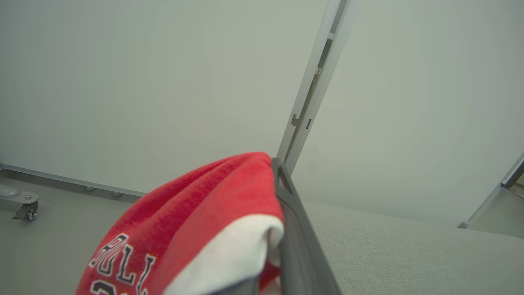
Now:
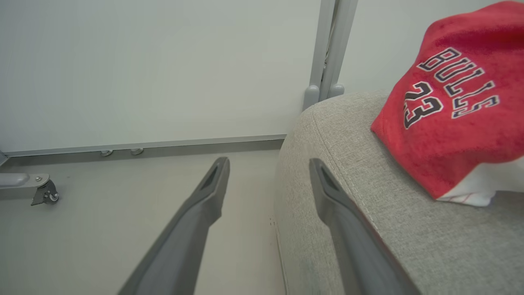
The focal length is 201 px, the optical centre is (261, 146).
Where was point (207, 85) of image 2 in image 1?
[196, 162]
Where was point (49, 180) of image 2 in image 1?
[36, 200]
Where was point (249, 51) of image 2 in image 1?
[232, 149]
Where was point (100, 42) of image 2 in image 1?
[133, 117]
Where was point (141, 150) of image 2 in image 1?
[121, 194]
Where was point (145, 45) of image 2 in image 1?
[164, 128]
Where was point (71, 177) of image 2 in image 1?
[51, 202]
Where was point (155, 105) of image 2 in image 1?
[152, 166]
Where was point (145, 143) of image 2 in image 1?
[129, 191]
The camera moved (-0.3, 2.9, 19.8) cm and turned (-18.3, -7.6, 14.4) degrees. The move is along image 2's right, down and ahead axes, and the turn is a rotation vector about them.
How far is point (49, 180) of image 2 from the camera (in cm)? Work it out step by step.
In image 1: (36, 200)
Lens distortion: too large to triangulate
Depth by eye ~ 49.4 cm
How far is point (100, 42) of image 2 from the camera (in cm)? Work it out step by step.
In image 1: (133, 117)
Lens distortion: too large to triangulate
Depth by eye ~ 40.6 cm
